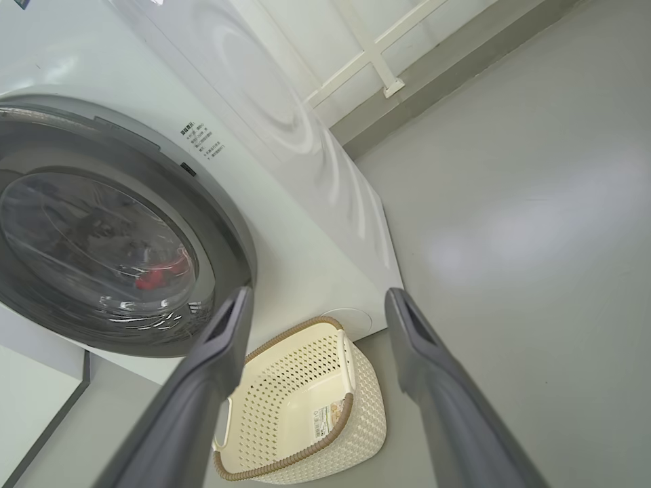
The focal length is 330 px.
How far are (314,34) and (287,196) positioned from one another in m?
1.075

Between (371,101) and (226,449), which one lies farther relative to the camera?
(371,101)

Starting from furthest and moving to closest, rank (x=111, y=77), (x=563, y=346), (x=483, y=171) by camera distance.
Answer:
1. (x=483, y=171)
2. (x=563, y=346)
3. (x=111, y=77)

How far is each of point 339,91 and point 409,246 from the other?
0.886m

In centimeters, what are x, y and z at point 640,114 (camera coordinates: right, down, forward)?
(59.3, -24.4, 65.1)

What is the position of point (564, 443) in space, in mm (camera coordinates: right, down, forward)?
(301, 250, 404)

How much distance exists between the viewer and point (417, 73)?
1.298 metres

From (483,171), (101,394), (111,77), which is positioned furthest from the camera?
(101,394)

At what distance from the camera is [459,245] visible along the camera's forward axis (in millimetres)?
729

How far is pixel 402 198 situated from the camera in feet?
3.182

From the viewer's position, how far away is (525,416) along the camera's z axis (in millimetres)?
448

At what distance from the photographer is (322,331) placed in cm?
62.9

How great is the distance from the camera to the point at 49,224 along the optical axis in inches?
21.44

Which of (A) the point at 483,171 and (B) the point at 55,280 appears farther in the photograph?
(A) the point at 483,171

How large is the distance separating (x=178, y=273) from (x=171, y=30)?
1.388 feet

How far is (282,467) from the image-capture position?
459mm

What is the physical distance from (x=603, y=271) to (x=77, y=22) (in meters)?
0.749

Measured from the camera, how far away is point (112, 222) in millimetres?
582

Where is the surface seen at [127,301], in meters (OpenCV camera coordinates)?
(-0.395, 0.113, 0.632)

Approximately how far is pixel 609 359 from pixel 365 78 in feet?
4.154

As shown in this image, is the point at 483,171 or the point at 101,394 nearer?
the point at 483,171

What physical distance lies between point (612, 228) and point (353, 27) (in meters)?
1.045

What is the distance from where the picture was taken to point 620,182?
593 mm
